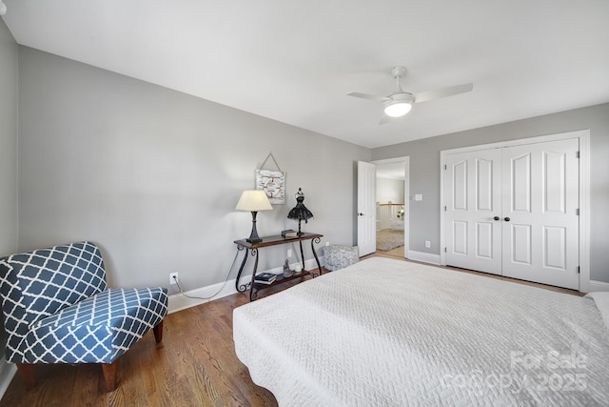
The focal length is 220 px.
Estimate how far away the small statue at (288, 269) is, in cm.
306.1
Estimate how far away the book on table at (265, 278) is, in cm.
266.9
